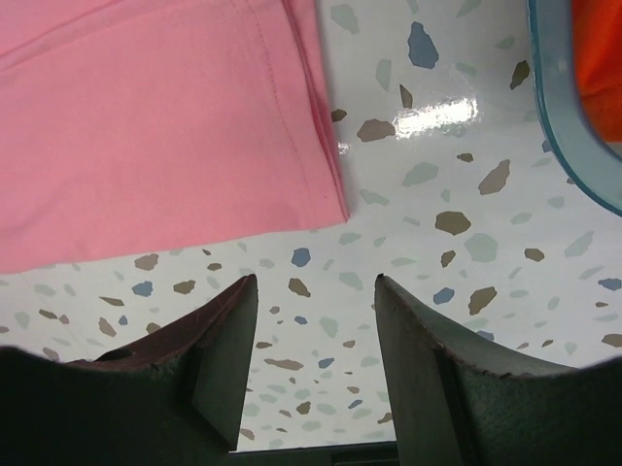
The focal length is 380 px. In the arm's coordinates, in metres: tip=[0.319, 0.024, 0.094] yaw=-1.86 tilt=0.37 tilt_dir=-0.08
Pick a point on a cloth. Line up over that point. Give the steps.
Cloth: at (165, 123)
Going straight down, the gripper lands at: (327, 196)
Error right in the image ≈ -0.089 m
Error up in the image ≈ 0.041 m
Image right, in the arm's axes = (cos(yaw), sin(yaw)) = (cos(-1.86), sin(-1.86)) = (-0.285, -0.958)
Image up, in the arm's axes = (-sin(yaw), cos(yaw)) = (0.958, -0.285)
Move = error right × image right + error up × image up = -0.089 × (-0.285, -0.958) + 0.041 × (0.958, -0.285) = (0.065, 0.074) m
New position = tip + move = (0.319, 0.024) + (0.065, 0.074) = (0.384, 0.098) m
Length of the move = √(0.065² + 0.074²) = 0.098 m
Lined up before moving (within 0.02 m)? 0.098 ≥ 0.02, so no
